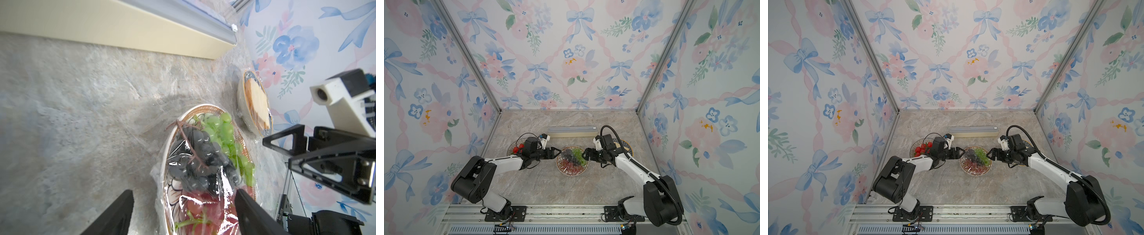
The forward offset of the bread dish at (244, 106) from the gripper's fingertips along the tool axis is 10 in.
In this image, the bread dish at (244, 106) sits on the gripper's right.
